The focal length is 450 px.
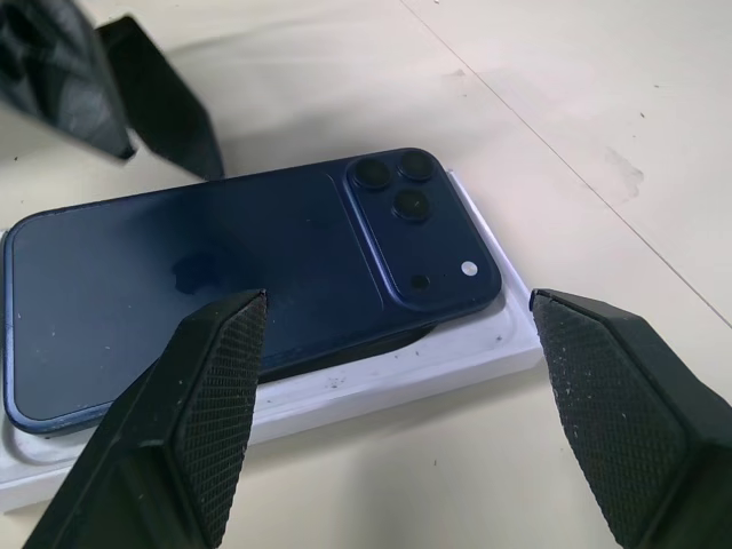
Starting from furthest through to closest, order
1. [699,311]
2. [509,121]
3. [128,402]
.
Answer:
[509,121] → [699,311] → [128,402]

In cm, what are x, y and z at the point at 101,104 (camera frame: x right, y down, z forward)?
(-6.0, -4.0, 10.5)

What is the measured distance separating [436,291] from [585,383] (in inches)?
3.29

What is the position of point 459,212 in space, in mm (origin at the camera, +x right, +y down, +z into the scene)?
(40, -25, 182)

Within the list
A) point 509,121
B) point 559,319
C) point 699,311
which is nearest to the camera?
point 559,319

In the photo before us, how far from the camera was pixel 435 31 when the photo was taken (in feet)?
1.074

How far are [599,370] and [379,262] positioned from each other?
97mm

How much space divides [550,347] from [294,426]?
85 millimetres

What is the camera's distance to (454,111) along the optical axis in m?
0.267

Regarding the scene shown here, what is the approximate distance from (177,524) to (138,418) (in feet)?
0.054

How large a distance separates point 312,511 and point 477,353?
7.5 cm

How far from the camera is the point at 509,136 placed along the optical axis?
256 millimetres

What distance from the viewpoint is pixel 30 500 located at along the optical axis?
0.122 m

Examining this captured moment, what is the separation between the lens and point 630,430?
66 mm

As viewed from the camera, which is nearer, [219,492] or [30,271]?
[219,492]

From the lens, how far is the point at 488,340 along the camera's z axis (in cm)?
16.4

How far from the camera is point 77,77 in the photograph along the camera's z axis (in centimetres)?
10.3

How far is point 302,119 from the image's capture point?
24.5cm

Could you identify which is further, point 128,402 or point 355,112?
point 355,112

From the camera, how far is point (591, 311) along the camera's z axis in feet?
0.262

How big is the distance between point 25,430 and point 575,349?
0.439 ft

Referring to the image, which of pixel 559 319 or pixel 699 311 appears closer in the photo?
pixel 559 319

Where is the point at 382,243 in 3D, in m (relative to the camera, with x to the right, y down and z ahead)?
(0.008, -0.012, 0.168)
